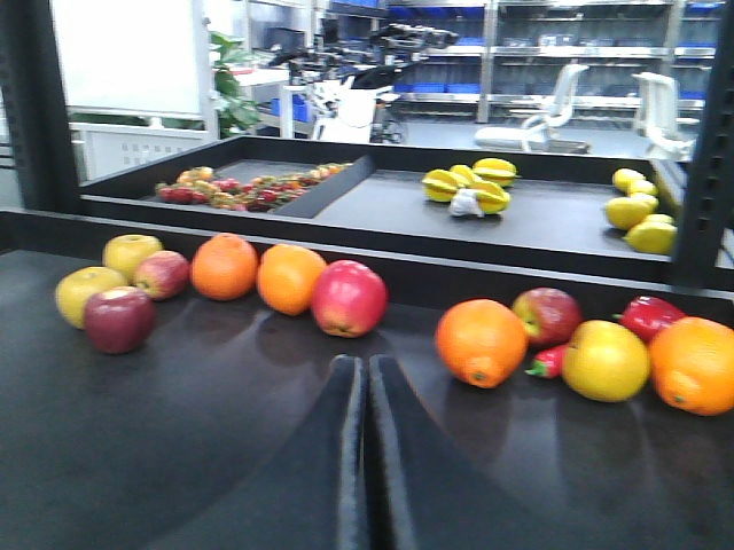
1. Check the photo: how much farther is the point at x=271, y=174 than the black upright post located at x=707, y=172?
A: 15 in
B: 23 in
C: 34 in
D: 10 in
C: 34 in
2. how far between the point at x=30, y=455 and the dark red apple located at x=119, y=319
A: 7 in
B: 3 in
A: 7 in
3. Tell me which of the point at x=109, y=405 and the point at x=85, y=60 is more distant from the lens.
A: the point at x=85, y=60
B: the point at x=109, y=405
A: the point at x=85, y=60
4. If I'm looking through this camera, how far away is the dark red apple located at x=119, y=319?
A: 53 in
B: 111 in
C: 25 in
C: 25 in
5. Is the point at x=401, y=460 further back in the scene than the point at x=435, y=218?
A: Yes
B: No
B: No
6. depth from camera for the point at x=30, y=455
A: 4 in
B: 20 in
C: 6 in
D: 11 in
B: 20 in
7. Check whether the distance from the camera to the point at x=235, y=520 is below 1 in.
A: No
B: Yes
A: No
